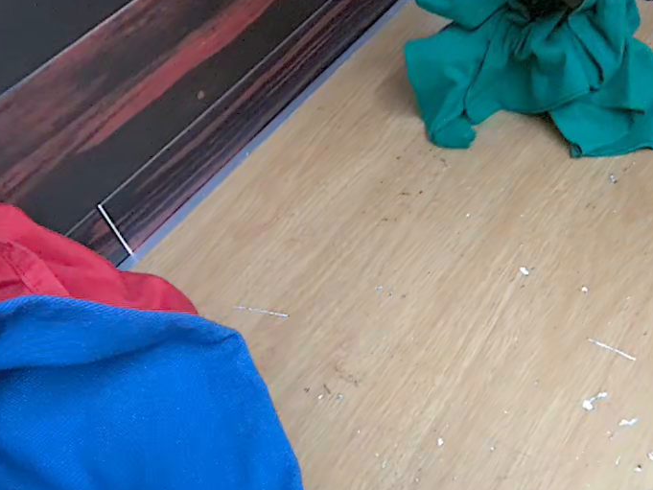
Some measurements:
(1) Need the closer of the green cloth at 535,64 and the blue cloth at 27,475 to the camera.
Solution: the blue cloth
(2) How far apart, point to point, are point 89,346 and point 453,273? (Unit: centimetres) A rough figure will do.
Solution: approx. 25 centimetres
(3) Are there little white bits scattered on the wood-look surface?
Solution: Yes, there are.
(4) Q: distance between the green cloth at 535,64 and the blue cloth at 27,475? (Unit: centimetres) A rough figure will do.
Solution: approx. 43 centimetres
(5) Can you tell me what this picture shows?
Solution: Colorful pieces of fabric lie on a light wood-look surface scattered with small bits of debris, beside a dark panel with reddish streaks.
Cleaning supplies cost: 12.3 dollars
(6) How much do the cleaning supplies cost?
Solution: The cleaning supplies cost 12.3 dollars.
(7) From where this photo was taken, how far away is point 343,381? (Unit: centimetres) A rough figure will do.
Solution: approx. 42 centimetres
